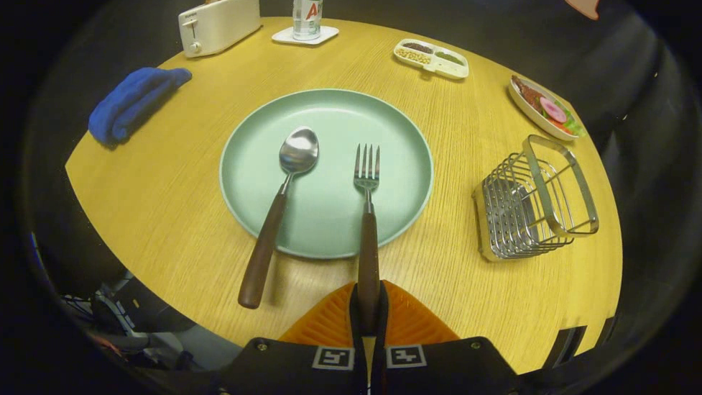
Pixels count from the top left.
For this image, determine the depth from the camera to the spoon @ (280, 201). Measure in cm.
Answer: 18.0
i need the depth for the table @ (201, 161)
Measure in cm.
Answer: 22.8
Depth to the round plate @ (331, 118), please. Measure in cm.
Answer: 26.3
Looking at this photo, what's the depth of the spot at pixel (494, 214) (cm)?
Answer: 18.9
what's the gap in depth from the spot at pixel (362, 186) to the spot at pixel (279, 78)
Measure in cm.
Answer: 10.5
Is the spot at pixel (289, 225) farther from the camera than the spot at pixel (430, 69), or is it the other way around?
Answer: spot at pixel (430, 69)
